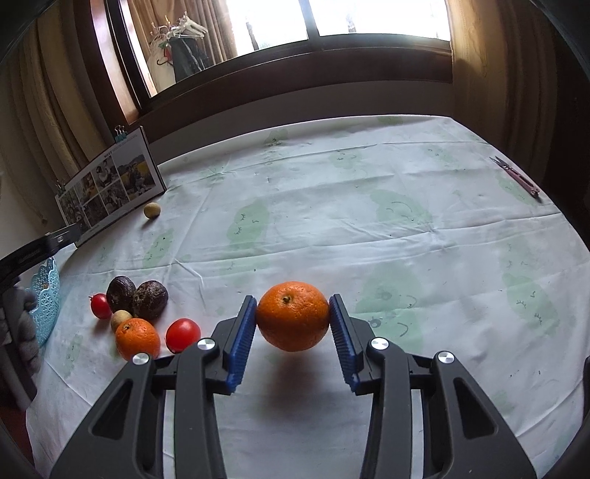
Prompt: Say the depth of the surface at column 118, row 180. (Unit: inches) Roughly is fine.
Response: 13 in from the camera.

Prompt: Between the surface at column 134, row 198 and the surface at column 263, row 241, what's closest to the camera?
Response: The surface at column 263, row 241 sits closer.

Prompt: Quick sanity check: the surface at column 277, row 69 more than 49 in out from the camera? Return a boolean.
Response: false

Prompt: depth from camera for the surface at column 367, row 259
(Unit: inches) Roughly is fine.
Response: The surface at column 367, row 259 sits about 6 in away.

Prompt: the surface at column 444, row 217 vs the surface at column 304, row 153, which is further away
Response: It's the surface at column 304, row 153.

